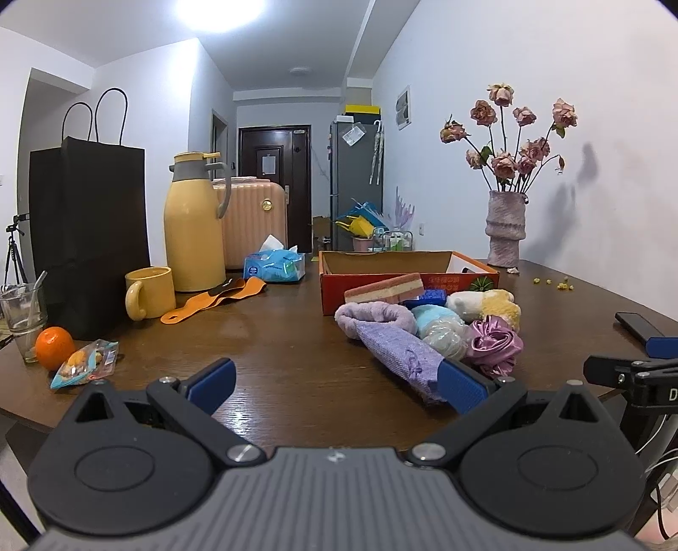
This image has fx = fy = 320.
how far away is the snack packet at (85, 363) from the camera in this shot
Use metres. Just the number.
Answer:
0.27
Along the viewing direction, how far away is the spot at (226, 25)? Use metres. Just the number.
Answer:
2.14
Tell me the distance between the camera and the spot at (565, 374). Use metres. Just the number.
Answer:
0.31
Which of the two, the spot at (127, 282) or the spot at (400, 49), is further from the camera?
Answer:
spot at (400, 49)
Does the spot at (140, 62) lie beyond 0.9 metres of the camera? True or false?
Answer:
true
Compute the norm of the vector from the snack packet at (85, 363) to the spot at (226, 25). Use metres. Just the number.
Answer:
3.27
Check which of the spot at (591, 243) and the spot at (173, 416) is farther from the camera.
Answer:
spot at (591, 243)
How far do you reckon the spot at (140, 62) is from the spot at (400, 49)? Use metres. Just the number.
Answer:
2.65
